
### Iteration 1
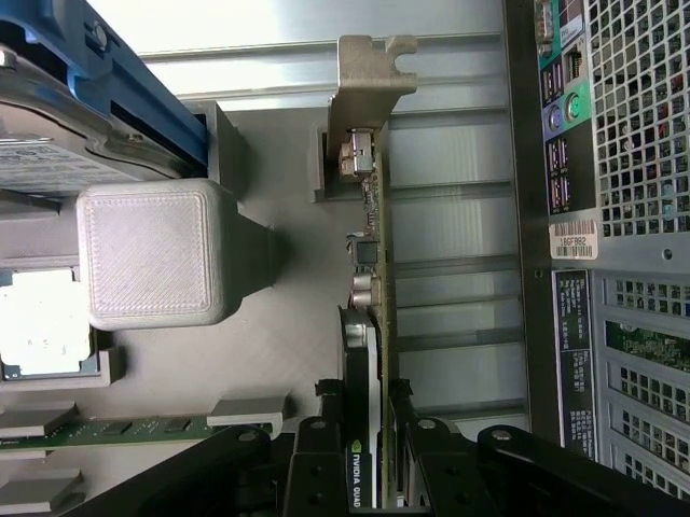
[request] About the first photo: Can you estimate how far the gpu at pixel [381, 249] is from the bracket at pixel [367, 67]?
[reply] approx. 6.3 cm

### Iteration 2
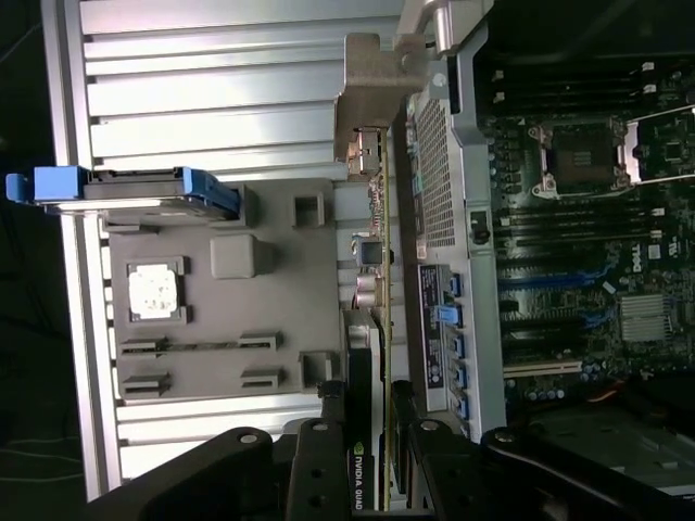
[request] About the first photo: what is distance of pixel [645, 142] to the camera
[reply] approx. 14.6 cm

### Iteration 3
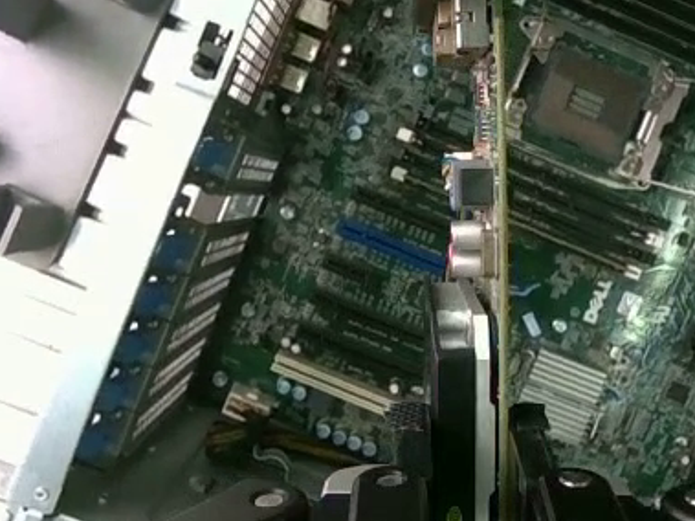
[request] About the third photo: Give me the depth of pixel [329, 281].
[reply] approx. 41.0 cm

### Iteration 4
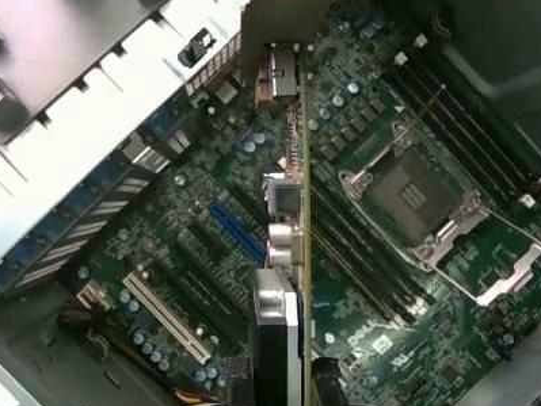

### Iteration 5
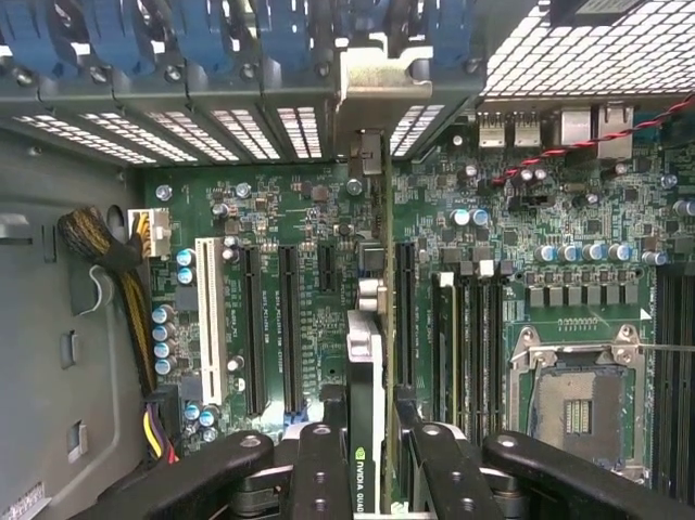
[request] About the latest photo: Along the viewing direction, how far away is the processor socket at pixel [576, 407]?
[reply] approx. 23.5 cm

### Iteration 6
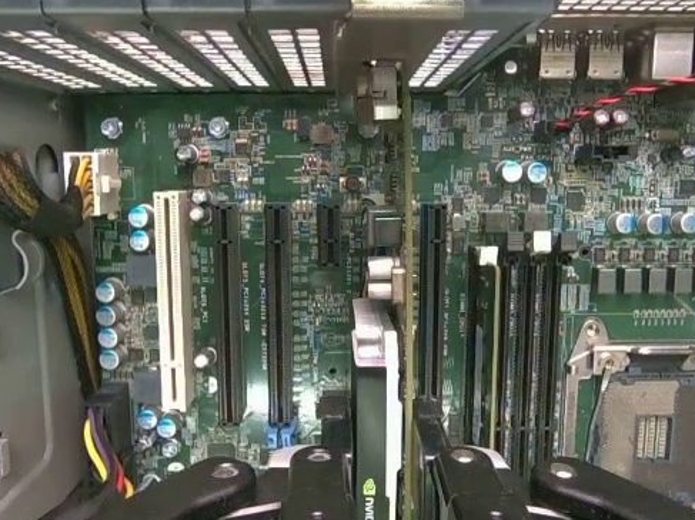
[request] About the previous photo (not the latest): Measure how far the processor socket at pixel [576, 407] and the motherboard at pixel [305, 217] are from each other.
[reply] approx. 18.2 cm
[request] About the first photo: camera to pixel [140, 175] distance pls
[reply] approx. 16.7 cm
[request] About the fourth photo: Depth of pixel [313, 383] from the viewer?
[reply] approx. 13.9 cm
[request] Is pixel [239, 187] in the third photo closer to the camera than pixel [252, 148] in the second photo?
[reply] yes
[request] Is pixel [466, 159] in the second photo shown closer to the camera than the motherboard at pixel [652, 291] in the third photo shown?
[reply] yes
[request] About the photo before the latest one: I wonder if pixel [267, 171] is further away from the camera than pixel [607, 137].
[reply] yes
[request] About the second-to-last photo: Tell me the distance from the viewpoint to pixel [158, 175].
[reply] approx. 22.3 cm
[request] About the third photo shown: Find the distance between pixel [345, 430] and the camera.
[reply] approx. 41.4 cm
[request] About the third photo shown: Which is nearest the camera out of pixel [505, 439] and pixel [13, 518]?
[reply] pixel [505, 439]
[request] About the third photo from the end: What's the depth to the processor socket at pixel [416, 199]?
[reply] approx. 41.3 cm
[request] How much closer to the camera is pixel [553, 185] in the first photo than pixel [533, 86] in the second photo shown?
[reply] 19.8 cm
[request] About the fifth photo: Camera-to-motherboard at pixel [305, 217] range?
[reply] approx. 22.7 cm
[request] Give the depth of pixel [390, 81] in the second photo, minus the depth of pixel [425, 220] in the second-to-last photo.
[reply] -10.3 cm
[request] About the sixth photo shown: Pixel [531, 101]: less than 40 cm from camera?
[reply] yes
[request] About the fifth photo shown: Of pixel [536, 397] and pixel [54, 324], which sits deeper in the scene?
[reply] pixel [536, 397]
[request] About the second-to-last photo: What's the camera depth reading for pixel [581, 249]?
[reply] approx. 23.1 cm
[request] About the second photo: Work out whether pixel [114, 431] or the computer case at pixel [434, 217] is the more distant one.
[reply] pixel [114, 431]
